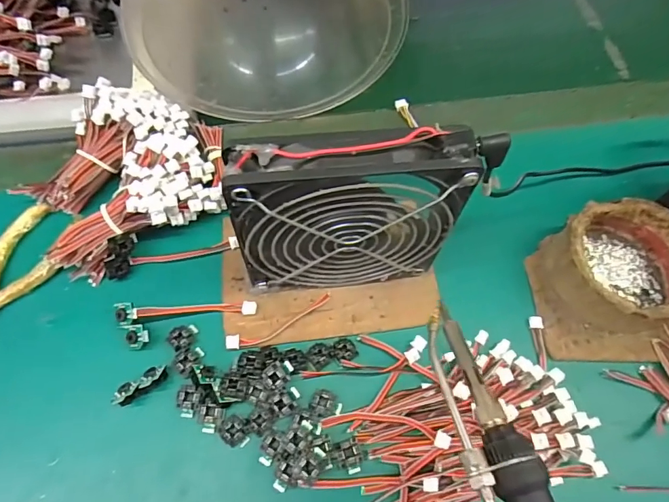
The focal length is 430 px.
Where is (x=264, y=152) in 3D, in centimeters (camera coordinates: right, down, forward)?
(-3.2, -4.5, 19.6)

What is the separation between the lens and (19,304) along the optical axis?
11.00 inches

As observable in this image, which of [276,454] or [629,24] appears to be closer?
[276,454]

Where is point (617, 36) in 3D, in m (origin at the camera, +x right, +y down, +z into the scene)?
(0.424, -0.322, 0.648)

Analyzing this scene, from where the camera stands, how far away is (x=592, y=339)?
11.23 inches

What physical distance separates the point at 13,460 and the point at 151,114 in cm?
23.0

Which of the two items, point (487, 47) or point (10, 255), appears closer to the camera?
point (10, 255)

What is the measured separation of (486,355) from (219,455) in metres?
0.169

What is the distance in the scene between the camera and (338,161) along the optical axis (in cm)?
19.4

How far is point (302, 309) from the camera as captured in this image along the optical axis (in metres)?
0.288

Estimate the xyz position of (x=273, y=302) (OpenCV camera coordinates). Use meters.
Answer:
(-0.041, 0.034, 0.289)

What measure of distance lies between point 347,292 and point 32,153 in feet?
0.896

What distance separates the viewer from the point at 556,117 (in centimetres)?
38.3

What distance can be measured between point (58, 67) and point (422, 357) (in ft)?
1.349

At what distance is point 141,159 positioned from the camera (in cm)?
29.0

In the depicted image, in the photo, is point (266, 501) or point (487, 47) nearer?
point (266, 501)

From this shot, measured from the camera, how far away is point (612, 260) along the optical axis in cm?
30.0

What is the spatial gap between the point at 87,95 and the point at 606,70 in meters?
0.449

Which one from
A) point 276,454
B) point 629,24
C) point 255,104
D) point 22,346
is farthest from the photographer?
point 629,24

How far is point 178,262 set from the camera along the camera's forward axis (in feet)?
1.022

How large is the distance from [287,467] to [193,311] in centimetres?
11.3

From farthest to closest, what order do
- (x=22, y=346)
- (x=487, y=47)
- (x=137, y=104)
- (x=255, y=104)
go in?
(x=487, y=47), (x=255, y=104), (x=137, y=104), (x=22, y=346)

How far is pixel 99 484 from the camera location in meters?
0.241
